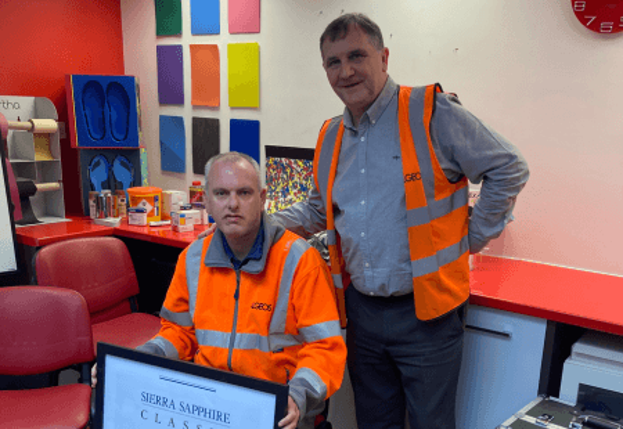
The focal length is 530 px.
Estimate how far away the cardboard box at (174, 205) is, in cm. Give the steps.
Opposite edges: (170, 190), (170, 220)
Physical size ≈ 17.8 cm
Apparent size = 220 - 190 = 30 px
Depth = focal length × physical size / apparent size = 530 × 17.8 / 30 = 314.5 cm
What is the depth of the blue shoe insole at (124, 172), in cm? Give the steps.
Opposite edges: (123, 156), (123, 189)
Physical size ≈ 21.6 cm
Apparent size = 189 - 156 = 33 px
Depth = focal length × physical size / apparent size = 530 × 21.6 / 33 = 346.9 cm
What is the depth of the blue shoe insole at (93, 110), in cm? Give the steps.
Opposite edges: (92, 80), (94, 140)
Physical size ≈ 37.6 cm
Apparent size = √((94 - 92)² + (140 - 80)²) = 60 px
Depth = focal length × physical size / apparent size = 530 × 37.6 / 60 = 332.1 cm
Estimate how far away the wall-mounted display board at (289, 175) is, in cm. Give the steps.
Opposite edges: (273, 145), (273, 212)
Physical size ≈ 32.5 cm
Apparent size = 212 - 145 = 67 px
Depth = focal length × physical size / apparent size = 530 × 32.5 / 67 = 257.1 cm
